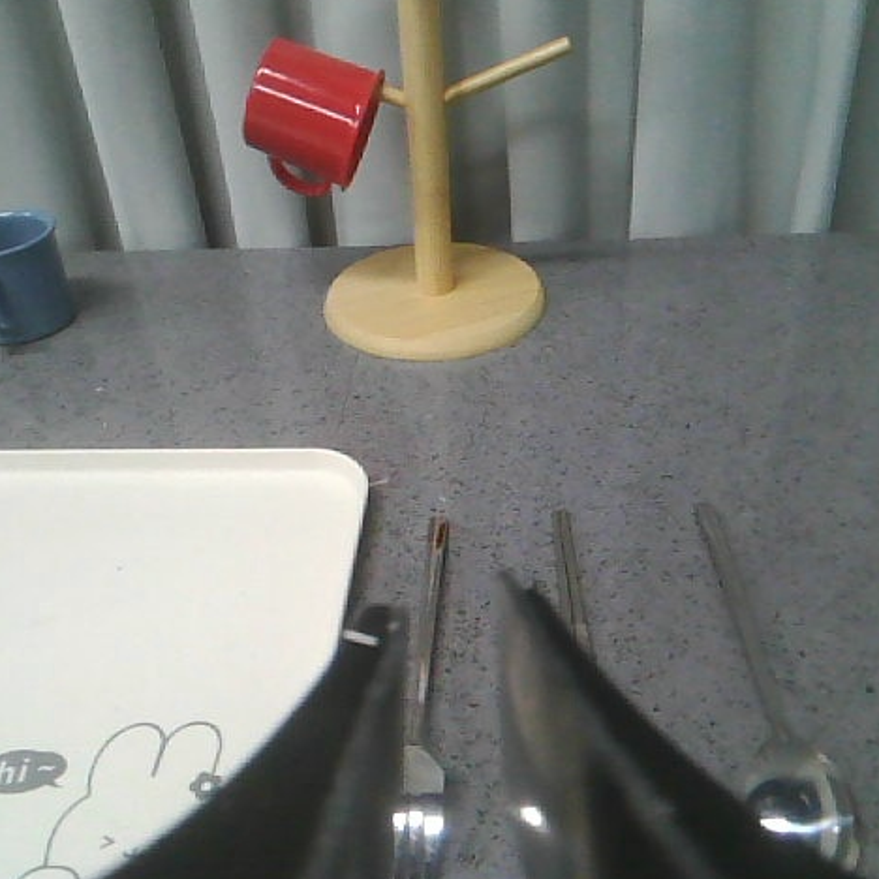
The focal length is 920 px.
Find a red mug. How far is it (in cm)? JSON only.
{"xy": [314, 100], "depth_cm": 51.9}
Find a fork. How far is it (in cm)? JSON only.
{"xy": [417, 821], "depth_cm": 32.2}
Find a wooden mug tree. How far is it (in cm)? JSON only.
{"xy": [438, 297], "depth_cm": 61.3}
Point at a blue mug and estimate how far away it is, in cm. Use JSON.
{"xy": [0, 254], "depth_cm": 57.7}
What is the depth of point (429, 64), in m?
0.533
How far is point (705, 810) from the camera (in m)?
0.069
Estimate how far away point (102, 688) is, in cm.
37.8
